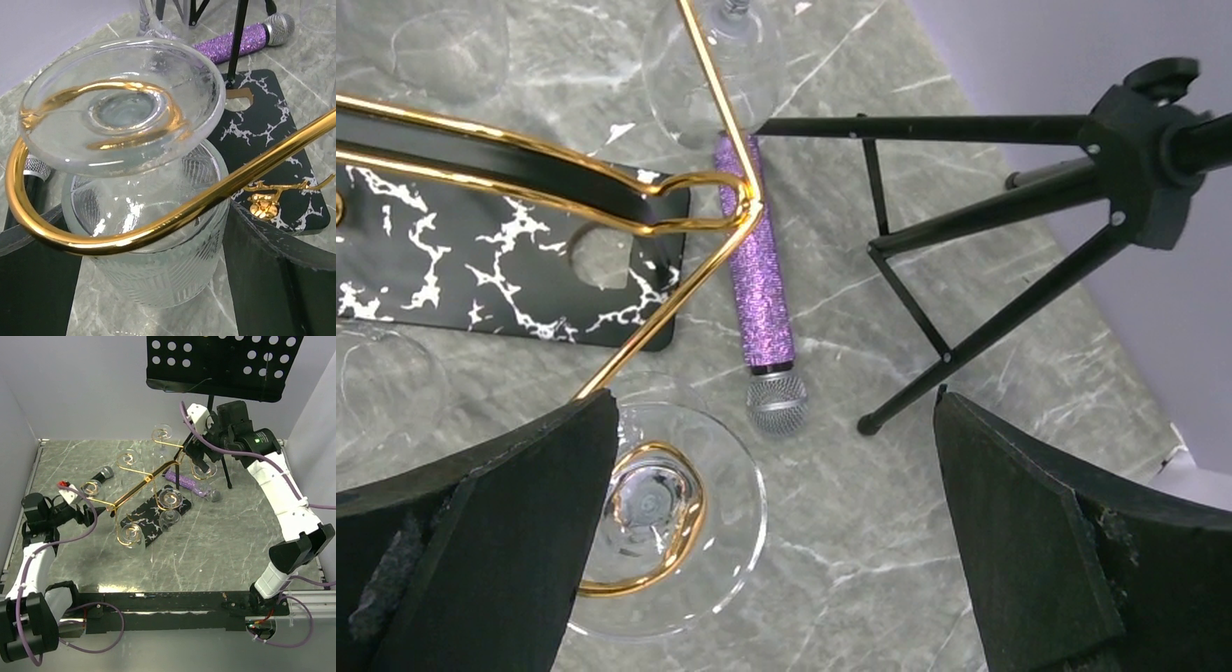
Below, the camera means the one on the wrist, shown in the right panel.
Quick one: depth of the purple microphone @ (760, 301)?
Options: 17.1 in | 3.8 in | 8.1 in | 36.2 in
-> 17.1 in
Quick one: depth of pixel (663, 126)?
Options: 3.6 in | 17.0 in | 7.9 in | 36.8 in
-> 17.0 in
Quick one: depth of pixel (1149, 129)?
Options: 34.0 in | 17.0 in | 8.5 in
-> 8.5 in
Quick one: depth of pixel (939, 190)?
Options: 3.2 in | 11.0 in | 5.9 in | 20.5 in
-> 20.5 in
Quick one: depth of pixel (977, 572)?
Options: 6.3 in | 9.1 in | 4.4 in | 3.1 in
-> 4.4 in
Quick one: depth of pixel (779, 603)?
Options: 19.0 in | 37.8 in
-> 19.0 in
